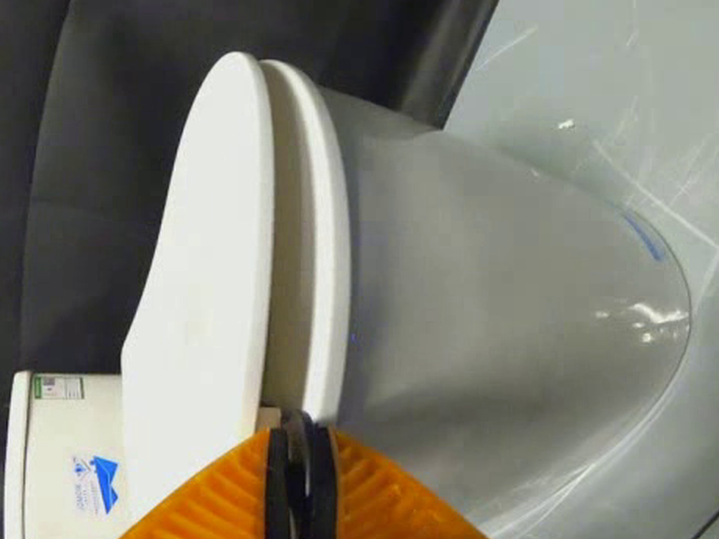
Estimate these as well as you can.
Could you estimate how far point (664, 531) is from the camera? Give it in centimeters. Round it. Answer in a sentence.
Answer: Measured from the camera, point (664, 531) is 34 centimeters away.
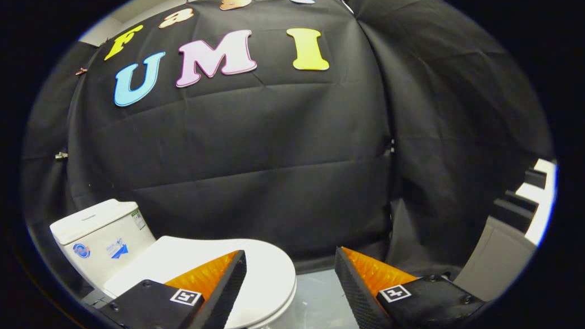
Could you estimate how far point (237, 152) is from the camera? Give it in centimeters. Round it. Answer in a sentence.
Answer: Measured from the camera, point (237, 152) is 69 centimeters away.
